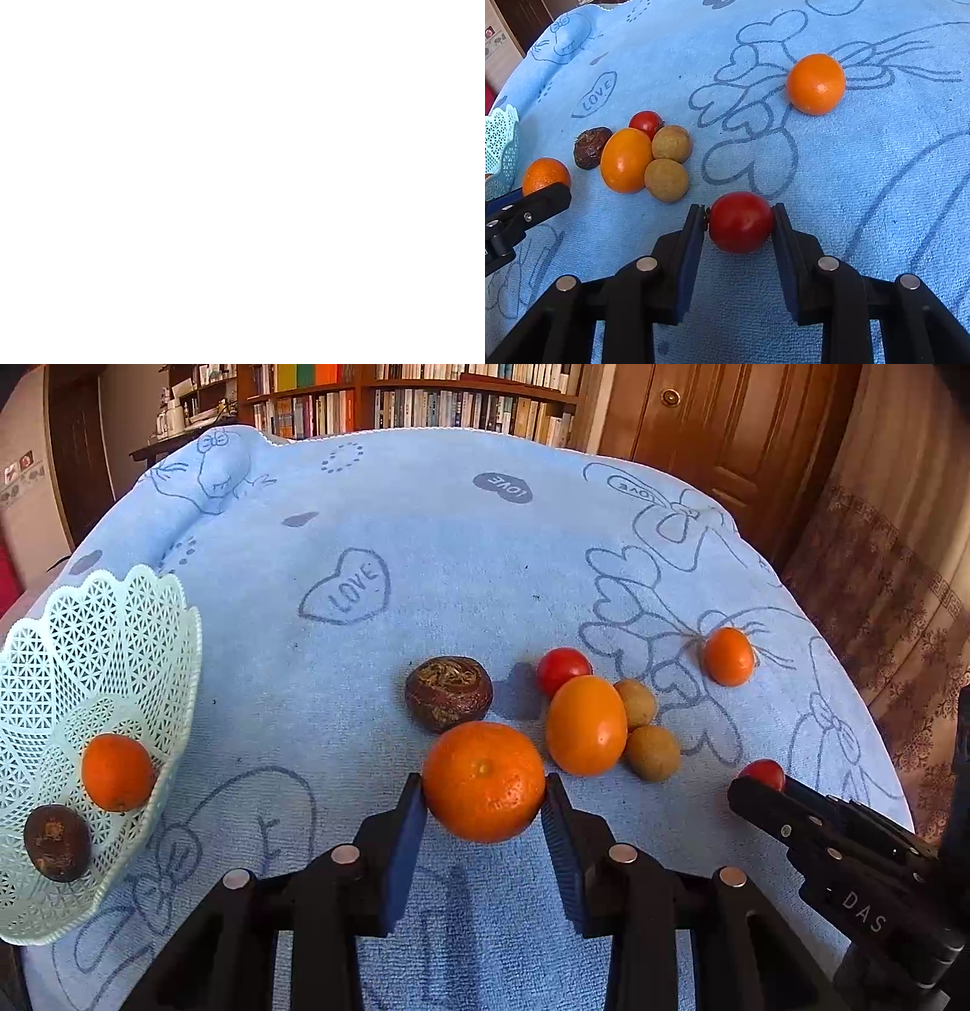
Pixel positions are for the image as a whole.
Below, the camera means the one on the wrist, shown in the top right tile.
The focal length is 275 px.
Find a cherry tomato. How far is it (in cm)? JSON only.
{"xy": [742, 222], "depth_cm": 10.6}
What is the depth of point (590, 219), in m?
0.174
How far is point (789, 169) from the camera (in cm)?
15.1
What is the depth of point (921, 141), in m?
0.132
